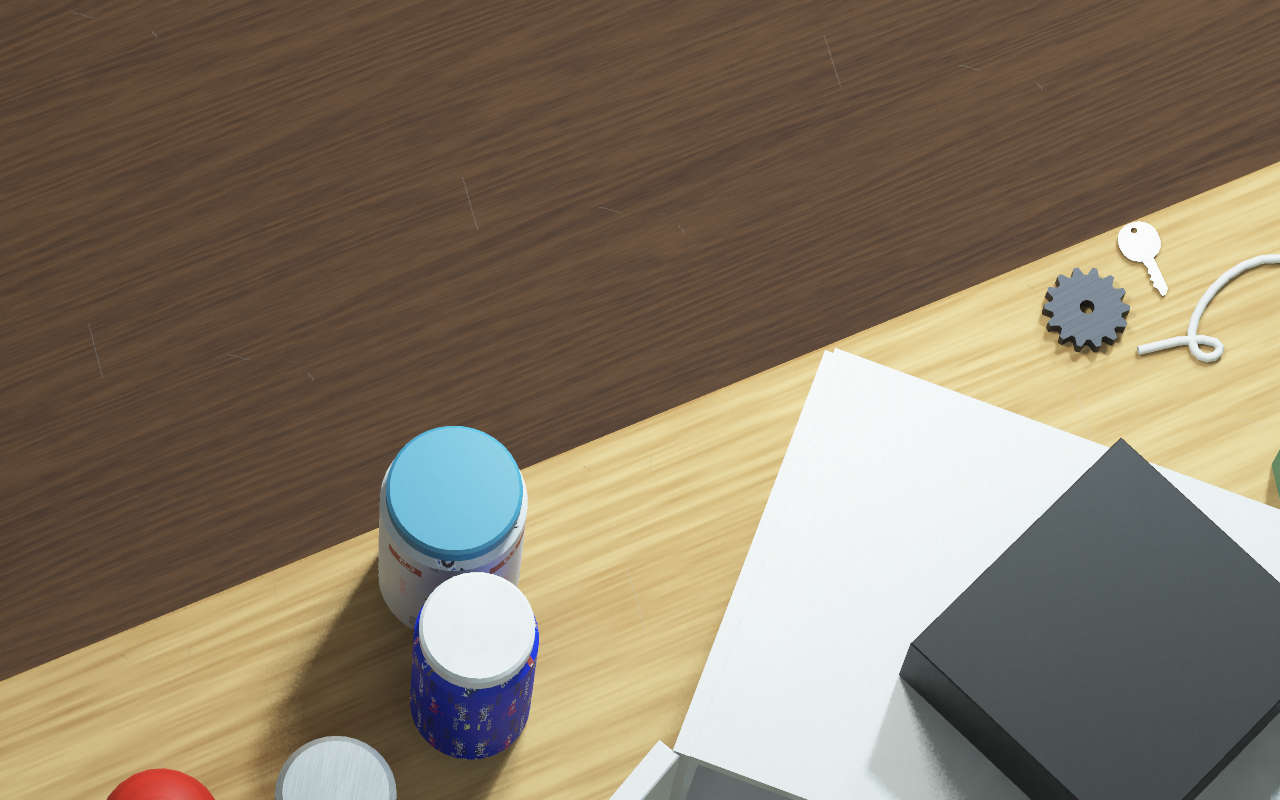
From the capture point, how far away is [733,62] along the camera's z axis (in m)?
3.779

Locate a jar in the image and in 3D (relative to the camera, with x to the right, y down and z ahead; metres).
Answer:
(448, 516), at (-0.105, 0.064, 2.612)

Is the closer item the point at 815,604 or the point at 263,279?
the point at 815,604

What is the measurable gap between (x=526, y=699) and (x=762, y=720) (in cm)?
17.9

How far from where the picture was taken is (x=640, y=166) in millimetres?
3743

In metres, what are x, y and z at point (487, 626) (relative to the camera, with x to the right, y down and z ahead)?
(-0.083, 0.124, 2.594)

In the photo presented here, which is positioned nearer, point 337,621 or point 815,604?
point 815,604

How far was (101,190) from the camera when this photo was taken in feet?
12.164

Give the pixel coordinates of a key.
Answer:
(1142, 250)

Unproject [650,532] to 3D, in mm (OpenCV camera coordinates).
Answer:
(6, 77, 2774)

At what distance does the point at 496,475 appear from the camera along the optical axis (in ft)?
8.603

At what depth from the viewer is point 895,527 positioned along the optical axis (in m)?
2.583

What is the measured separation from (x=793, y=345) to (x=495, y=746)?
1.046m

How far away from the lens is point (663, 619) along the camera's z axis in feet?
9.042

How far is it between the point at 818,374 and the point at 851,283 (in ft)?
3.647

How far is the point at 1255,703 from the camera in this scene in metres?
2.501

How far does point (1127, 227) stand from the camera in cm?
285.8

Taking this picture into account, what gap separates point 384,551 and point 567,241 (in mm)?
1072
